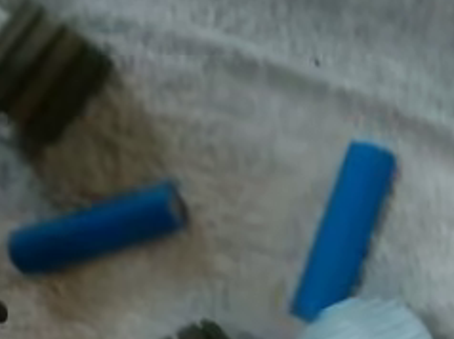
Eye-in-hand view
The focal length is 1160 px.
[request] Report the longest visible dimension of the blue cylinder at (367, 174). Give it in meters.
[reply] I'd say 0.063 meters.
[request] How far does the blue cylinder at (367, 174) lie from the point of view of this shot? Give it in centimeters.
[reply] Around 40.0 centimeters.
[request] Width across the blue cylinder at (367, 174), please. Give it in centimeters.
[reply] Somewhere near 1.8 centimeters.
